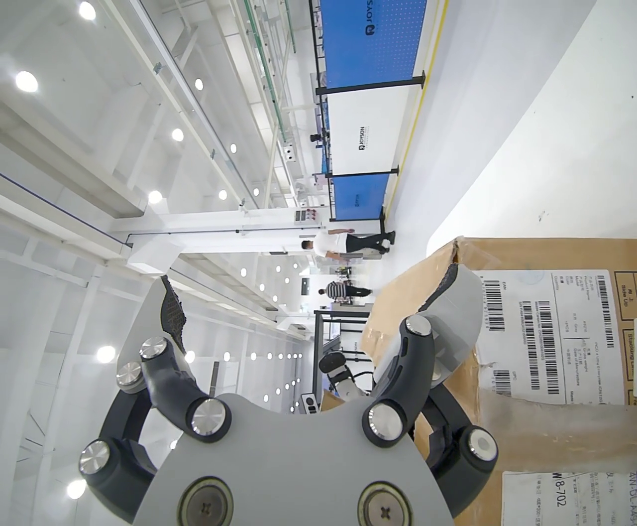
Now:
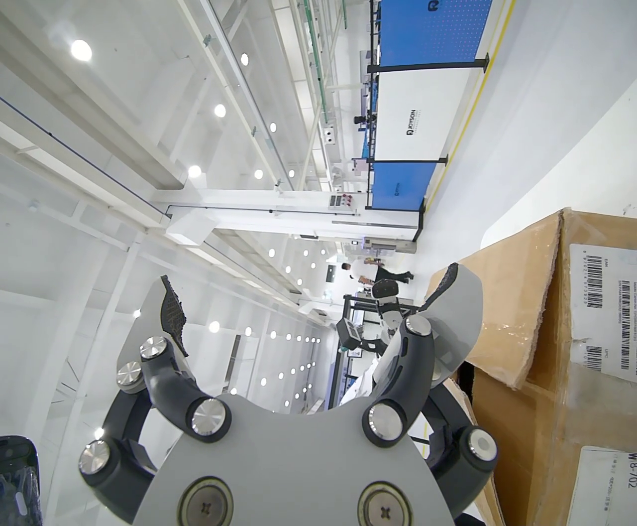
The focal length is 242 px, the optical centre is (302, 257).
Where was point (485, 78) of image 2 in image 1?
[424, 94]
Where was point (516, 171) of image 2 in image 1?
[461, 175]
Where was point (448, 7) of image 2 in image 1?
[383, 31]
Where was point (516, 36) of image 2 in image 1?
[449, 52]
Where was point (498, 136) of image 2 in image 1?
[442, 145]
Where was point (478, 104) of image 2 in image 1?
[422, 117]
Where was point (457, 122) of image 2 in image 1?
[406, 134]
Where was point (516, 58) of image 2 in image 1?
[450, 73]
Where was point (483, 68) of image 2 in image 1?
[421, 85]
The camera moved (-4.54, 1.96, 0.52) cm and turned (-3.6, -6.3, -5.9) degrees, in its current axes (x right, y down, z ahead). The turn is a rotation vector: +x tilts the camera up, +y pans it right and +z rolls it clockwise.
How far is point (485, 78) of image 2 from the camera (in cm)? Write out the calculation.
Same point in image 1: (424, 94)
Lens distortion: too large to triangulate
Depth ≈ 219.1 cm
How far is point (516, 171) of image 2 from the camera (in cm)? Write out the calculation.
Same point in image 1: (461, 175)
Lens distortion: too large to triangulate
Depth ≈ 157.5 cm
